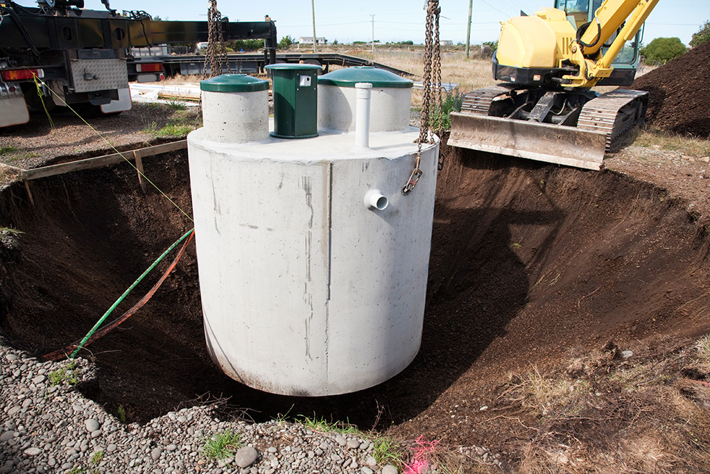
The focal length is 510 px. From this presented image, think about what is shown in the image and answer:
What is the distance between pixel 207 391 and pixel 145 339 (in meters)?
1.10

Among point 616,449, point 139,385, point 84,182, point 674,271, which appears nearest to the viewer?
point 616,449

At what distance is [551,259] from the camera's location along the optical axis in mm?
8148

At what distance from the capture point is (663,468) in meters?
3.58

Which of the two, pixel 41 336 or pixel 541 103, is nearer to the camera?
pixel 41 336

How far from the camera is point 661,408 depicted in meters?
4.09

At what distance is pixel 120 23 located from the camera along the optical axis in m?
10.3

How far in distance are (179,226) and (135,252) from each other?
92 centimetres

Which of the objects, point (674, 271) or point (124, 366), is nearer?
point (124, 366)

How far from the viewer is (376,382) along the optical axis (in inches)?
219

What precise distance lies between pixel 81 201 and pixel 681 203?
29.9 feet

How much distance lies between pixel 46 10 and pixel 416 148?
30.3 ft

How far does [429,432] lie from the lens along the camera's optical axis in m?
5.29

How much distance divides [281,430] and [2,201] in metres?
5.30

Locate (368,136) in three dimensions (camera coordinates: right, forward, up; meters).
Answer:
(0.13, 4.71, 0.93)

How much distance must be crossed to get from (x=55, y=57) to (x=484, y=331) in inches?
371

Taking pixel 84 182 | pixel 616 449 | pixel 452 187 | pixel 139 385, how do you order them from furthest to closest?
pixel 452 187
pixel 84 182
pixel 139 385
pixel 616 449

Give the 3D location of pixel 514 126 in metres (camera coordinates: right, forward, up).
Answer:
(3.14, 10.02, 2.17)

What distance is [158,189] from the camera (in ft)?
28.3

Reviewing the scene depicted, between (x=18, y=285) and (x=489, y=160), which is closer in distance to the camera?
(x=18, y=285)

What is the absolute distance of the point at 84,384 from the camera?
4328 mm

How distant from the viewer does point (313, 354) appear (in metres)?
5.11

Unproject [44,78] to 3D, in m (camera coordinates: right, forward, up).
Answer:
(-5.94, 9.71, 3.03)
